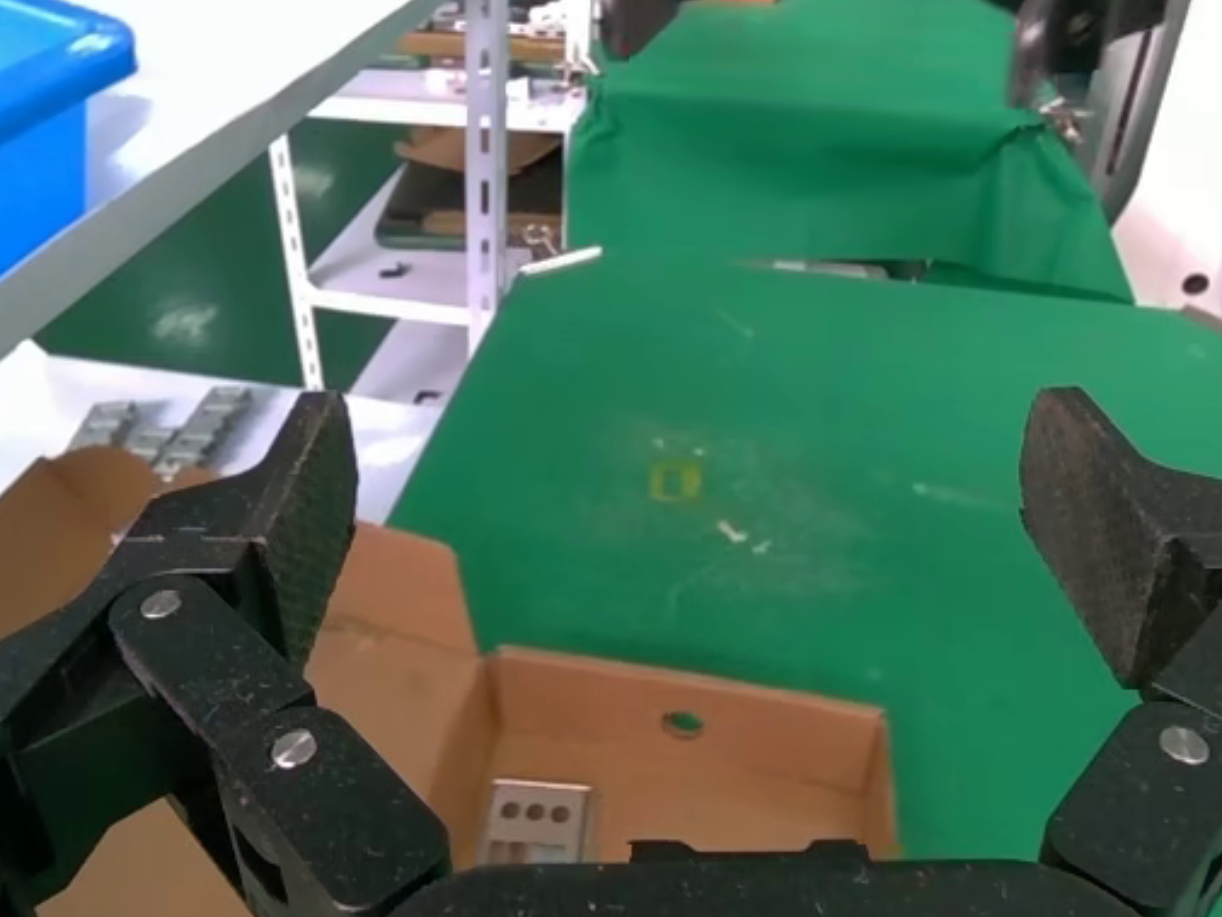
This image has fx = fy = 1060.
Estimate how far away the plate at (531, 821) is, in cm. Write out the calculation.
Actual span ~ 4.5 cm
Edge pixels: (486, 820), (592, 831)
Apparent span = sqrt((592 - 486)**2 + (831 - 820)**2) = 107 px
Depth = focal length * actual span / apparent span = 1060 * 4.5 / 107 = 44.6 cm
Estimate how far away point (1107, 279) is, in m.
1.248
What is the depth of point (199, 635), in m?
0.100
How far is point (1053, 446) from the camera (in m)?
0.149
